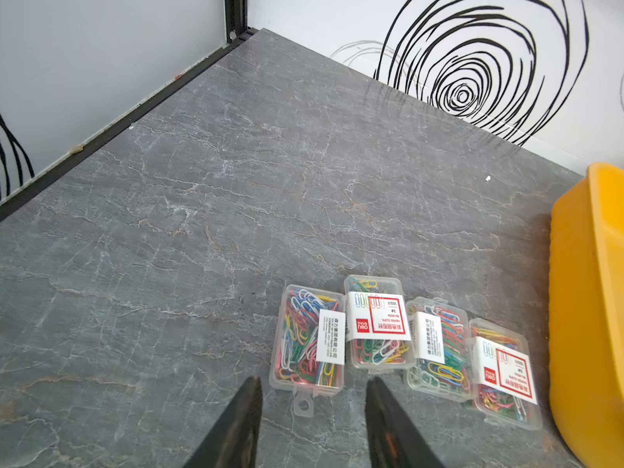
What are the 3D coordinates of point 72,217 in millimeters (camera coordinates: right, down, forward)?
(-204, -13, 225)

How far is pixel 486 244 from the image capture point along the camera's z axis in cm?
31.6

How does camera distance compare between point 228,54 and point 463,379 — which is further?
point 228,54

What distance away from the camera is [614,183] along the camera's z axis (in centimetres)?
33.0

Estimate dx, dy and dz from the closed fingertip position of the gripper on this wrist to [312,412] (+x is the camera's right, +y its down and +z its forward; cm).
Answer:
(-0.1, 6.1, 8.0)

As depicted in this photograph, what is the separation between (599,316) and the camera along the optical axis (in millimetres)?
215

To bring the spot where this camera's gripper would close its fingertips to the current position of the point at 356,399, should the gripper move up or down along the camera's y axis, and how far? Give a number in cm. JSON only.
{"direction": "down", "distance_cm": 6.7}

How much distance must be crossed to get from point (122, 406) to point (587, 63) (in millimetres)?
681

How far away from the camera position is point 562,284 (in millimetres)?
274

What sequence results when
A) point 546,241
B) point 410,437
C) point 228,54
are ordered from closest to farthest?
1. point 410,437
2. point 546,241
3. point 228,54

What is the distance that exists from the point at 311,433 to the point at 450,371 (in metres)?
0.115

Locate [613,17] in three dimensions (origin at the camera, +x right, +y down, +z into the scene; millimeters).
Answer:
(414, -278, 357)

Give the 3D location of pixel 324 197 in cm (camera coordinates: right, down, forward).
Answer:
(1.5, -3.9, 29.8)

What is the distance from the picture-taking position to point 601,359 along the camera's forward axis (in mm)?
200

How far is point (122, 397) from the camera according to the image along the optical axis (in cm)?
17.0

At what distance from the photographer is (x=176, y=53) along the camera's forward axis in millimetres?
406

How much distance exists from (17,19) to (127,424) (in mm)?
329

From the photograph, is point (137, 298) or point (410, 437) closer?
point (410, 437)

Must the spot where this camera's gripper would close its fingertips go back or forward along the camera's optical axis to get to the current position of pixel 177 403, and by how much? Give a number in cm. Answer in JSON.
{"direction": "forward", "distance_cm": 8.0}

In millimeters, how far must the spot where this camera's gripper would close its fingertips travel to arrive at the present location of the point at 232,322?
131

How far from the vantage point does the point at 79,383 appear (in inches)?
6.67

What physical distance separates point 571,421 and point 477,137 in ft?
1.273

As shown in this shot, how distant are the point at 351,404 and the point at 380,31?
0.528 metres

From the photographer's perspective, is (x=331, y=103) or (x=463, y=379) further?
(x=331, y=103)

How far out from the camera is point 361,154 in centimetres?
35.2

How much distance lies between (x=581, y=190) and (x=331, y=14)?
45.4 centimetres

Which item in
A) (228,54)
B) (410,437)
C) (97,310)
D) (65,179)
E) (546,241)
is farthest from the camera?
(228,54)
